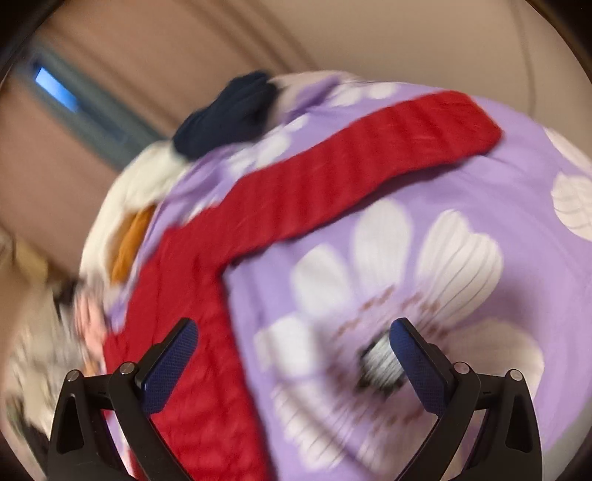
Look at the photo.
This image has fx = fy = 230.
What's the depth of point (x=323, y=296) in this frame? 6.4 in.
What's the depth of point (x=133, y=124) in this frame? 28.6 in.
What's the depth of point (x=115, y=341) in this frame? 10.4 in.
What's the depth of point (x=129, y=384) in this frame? 2.1 in.
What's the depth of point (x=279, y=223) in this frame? 7.7 in.
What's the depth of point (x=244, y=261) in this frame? 8.2 in.
